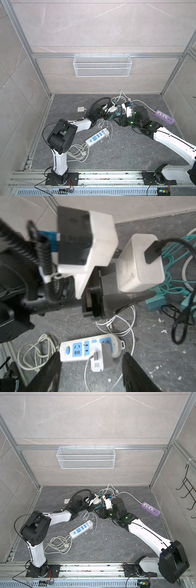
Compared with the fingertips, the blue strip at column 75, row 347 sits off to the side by 4 cm left.
